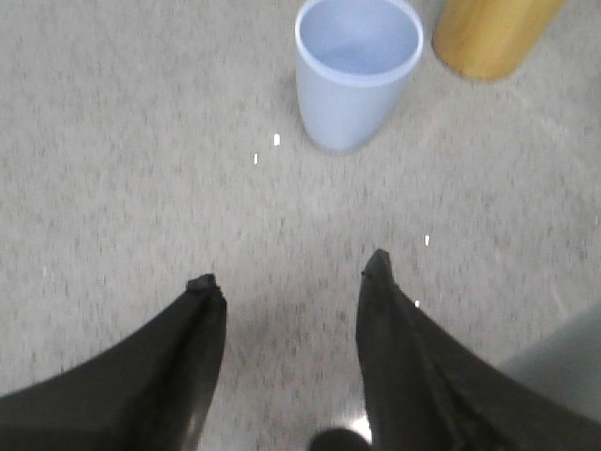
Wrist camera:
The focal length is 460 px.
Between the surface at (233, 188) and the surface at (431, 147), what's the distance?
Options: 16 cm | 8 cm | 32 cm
16 cm
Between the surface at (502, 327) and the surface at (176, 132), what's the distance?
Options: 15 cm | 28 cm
28 cm
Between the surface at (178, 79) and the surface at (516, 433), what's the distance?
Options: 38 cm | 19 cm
38 cm
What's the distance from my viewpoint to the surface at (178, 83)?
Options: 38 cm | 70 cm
38 cm
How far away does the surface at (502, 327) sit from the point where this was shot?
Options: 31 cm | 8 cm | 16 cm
31 cm
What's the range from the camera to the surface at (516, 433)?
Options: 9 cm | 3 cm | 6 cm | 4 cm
6 cm
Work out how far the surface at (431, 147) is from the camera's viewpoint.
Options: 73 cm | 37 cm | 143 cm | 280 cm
37 cm
